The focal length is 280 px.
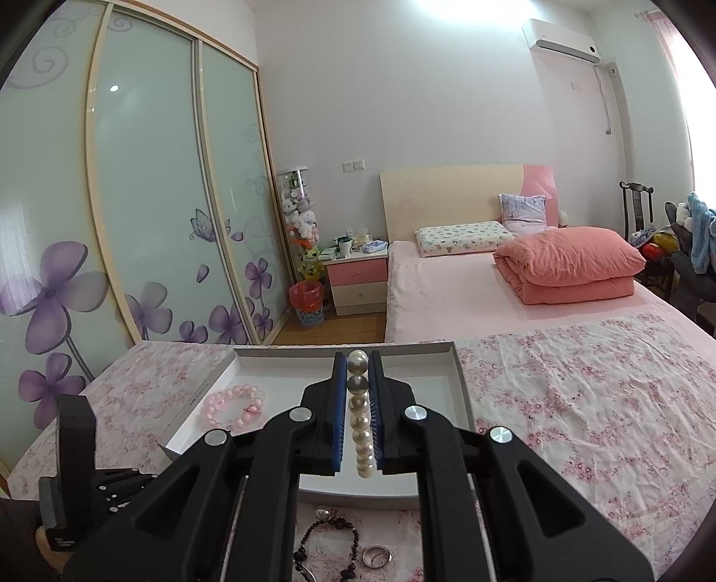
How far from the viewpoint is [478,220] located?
1.986 m

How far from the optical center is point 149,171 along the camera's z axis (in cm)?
91.2

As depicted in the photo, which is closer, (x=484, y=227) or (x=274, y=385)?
(x=274, y=385)

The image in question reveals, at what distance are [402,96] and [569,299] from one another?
1.879m

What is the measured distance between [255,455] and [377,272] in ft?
6.322

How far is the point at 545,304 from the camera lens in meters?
0.969

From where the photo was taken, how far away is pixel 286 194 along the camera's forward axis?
2.015 meters

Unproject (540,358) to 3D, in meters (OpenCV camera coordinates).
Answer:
(0.248, 0.093, 0.308)

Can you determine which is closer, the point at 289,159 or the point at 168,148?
the point at 168,148

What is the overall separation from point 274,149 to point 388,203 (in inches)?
42.49

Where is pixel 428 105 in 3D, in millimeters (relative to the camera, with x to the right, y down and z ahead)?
(564, -1465, 1779)

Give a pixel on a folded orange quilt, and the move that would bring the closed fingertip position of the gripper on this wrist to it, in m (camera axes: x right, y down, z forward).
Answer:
(568,264), offset (0.851, -0.141, 0.743)

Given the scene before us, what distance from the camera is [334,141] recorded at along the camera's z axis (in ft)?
6.540

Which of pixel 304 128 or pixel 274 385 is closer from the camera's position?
pixel 274 385

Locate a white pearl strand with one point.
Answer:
(361, 421)

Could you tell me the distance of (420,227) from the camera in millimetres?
2067

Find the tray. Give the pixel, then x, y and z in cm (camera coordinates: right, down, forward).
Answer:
(459, 387), at (11.4, 10.8, 28.0)

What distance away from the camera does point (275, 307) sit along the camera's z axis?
2069 mm

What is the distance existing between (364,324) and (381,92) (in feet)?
6.029

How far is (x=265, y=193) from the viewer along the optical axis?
2031 millimetres
